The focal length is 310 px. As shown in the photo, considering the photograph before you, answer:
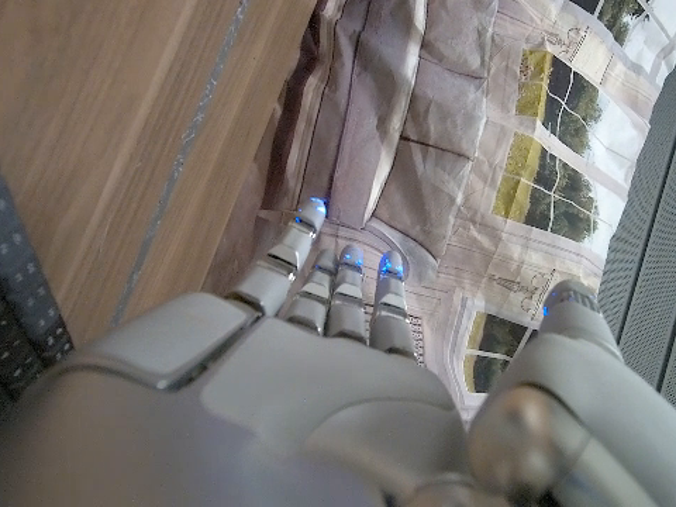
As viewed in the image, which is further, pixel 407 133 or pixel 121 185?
pixel 407 133

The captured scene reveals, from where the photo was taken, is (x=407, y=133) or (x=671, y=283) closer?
(x=407, y=133)

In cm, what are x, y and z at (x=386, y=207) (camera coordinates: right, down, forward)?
(9.8, -8.2, 61.0)

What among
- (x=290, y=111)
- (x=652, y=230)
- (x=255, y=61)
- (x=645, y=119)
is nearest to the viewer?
(x=255, y=61)

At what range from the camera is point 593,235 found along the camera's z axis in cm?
60.5

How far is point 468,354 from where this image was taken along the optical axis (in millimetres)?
639

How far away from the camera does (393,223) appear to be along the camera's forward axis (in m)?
0.613

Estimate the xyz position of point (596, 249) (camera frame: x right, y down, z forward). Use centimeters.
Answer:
(55.3, -0.7, 60.5)

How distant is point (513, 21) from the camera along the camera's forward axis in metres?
0.637

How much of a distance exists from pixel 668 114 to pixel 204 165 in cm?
197.0

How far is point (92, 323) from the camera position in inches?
11.25

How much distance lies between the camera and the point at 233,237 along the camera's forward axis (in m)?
0.573

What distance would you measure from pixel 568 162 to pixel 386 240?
414mm

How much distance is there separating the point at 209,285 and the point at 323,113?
1.109 feet

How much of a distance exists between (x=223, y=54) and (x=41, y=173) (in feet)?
0.660

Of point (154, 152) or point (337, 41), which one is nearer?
point (154, 152)

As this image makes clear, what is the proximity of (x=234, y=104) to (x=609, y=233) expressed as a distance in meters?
0.773

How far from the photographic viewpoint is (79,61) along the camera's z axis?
180mm

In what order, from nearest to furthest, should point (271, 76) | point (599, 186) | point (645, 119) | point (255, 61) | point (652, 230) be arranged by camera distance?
1. point (255, 61)
2. point (271, 76)
3. point (599, 186)
4. point (645, 119)
5. point (652, 230)

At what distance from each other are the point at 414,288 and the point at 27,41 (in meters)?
0.563

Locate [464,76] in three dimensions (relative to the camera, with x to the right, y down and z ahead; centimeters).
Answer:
(25.9, -33.2, 62.3)

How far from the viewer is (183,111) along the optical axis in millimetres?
297

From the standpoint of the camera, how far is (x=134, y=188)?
270 millimetres
